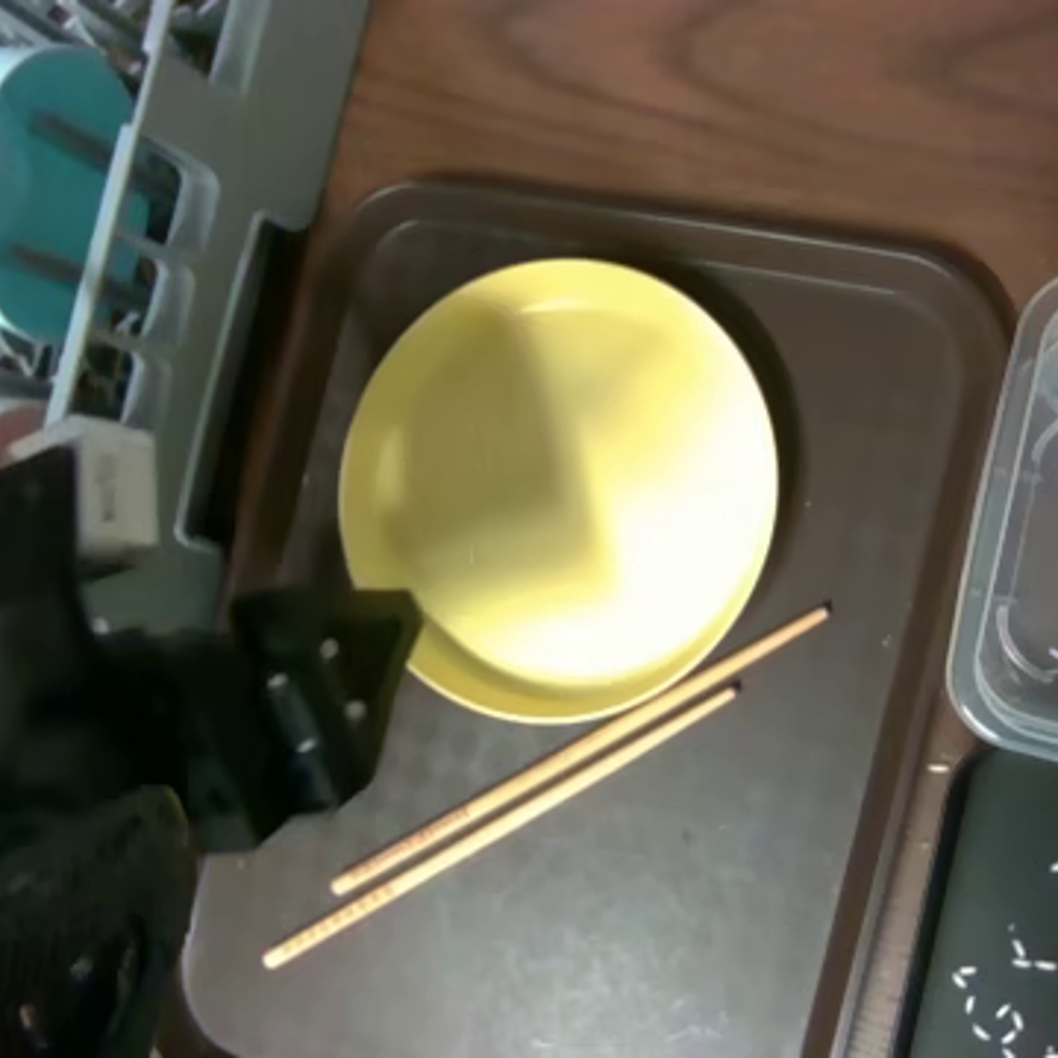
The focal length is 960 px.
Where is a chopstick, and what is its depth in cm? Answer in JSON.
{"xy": [642, 715], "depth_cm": 38.4}
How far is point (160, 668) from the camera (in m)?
0.254
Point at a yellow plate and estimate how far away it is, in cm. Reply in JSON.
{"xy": [556, 486], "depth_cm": 40.2}
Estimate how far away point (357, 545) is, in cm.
41.1
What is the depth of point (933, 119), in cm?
37.7
